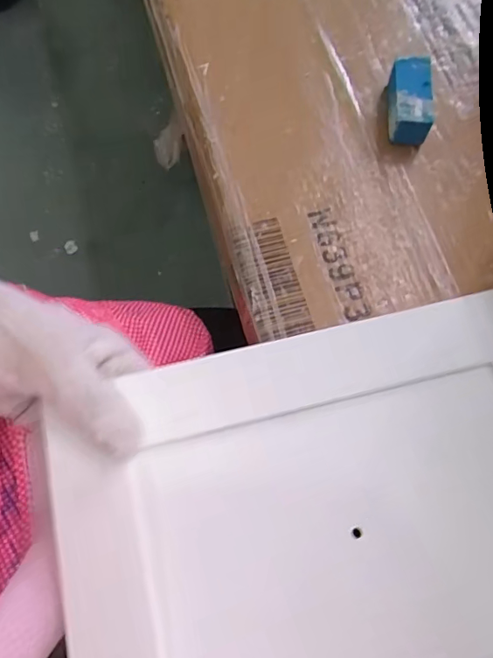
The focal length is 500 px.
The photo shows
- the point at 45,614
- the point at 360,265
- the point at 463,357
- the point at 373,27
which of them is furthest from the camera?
the point at 373,27

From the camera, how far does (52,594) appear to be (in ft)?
0.811

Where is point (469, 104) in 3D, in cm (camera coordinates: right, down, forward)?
(16.0, -16.1, 35.6)

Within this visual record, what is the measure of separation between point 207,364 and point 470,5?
1.145 feet

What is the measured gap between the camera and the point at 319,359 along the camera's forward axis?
0.278 meters

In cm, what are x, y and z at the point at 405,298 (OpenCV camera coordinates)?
(9.8, -1.9, 30.6)

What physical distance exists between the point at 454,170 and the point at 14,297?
290 mm

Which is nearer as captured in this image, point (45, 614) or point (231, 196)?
point (45, 614)

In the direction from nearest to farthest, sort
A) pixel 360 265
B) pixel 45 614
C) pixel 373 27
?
pixel 45 614 → pixel 360 265 → pixel 373 27

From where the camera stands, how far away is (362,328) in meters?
0.285

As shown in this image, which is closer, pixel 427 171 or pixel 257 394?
pixel 257 394

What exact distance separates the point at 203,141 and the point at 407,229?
150 millimetres

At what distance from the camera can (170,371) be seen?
27.4 centimetres

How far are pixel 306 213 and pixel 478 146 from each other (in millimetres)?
133

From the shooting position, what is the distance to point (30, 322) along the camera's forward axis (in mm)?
259

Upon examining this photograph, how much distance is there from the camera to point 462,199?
0.330 m

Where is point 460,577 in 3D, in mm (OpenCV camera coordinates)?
(105, 122, 244)

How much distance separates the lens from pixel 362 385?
0.274 meters

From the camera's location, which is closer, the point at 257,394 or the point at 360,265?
the point at 257,394

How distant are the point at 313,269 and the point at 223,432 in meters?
0.115

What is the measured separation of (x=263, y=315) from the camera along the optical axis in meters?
0.298

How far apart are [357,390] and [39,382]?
169mm

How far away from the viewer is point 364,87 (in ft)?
1.169
